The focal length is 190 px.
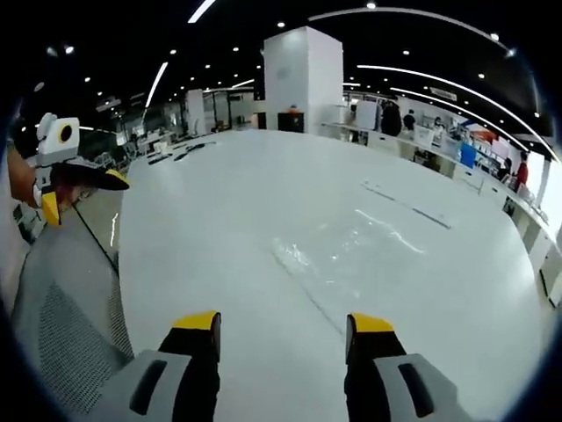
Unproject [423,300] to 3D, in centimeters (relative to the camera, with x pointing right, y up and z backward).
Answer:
(19.0, -10.0, -18.0)

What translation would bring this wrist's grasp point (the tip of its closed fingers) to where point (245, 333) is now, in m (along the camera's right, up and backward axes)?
(-0.049, -0.058, -0.041)

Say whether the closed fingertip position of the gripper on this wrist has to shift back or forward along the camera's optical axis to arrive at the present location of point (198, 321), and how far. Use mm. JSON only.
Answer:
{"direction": "back", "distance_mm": 44}

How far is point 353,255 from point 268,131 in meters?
1.421

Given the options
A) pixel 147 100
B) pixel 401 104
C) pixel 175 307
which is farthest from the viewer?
pixel 401 104

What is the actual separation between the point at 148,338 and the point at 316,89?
10.410 ft

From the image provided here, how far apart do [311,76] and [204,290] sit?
3.051 m

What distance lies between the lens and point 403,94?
4.099 m

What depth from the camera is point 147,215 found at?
0.367 m

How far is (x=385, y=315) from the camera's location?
0.574ft

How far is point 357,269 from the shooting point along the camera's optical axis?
0.237 meters

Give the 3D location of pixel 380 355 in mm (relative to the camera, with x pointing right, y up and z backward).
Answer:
(41, -55, -55)

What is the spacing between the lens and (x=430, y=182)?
53.6 cm

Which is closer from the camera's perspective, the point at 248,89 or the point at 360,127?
the point at 360,127

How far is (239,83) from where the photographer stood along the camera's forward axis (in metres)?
4.937

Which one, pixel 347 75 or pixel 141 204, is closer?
pixel 141 204

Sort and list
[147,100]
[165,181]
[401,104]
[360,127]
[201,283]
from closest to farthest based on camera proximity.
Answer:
[201,283], [165,181], [360,127], [147,100], [401,104]

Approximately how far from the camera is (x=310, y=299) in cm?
20.4

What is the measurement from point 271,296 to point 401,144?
268.7 cm

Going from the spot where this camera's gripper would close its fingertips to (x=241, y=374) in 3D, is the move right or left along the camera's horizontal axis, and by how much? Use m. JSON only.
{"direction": "left", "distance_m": 0.050}

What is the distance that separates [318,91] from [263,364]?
3.176m

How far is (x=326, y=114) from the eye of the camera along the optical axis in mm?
2627

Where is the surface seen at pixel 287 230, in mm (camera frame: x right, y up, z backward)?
(10, -9, -312)

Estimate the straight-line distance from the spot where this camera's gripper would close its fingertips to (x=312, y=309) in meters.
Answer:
0.080

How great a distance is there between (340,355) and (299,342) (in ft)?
0.145

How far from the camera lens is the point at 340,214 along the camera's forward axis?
0.351 metres

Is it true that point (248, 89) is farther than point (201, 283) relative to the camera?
Yes
